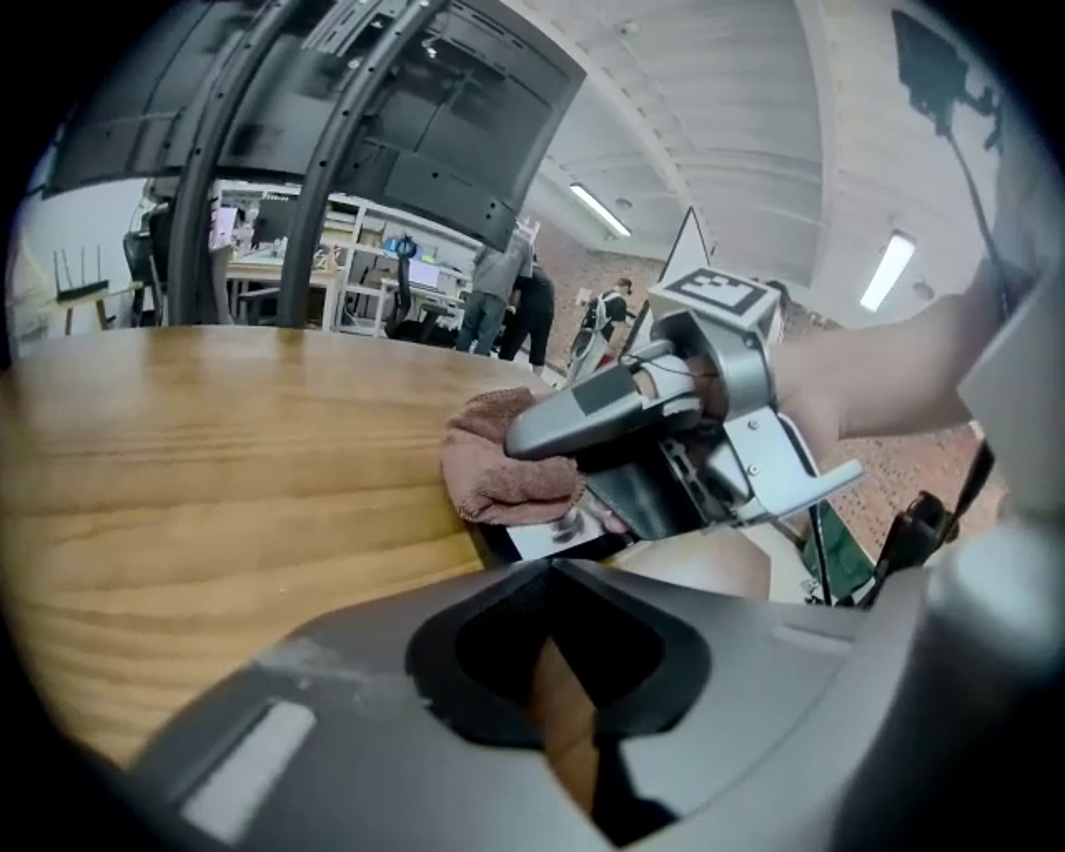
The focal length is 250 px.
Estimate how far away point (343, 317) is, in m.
2.150
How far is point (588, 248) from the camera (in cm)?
369.7
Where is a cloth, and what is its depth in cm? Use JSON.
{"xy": [508, 466], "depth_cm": 12.9}
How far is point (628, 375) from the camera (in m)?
0.116
